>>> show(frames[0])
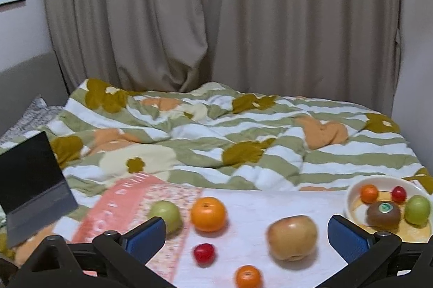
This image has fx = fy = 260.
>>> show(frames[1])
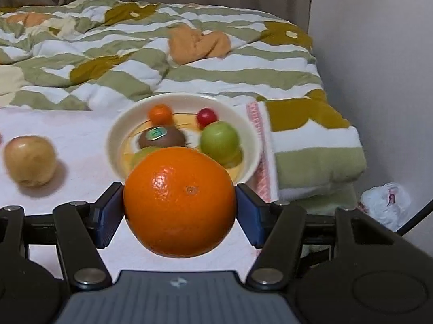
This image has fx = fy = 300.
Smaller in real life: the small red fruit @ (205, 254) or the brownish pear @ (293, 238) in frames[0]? The small red fruit
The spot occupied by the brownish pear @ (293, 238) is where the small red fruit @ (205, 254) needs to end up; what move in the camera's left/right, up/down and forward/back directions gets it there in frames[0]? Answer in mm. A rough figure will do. Right 120 mm, then up 30 mm, then back 21 mm
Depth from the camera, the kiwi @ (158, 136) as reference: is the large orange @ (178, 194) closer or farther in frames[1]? Closer
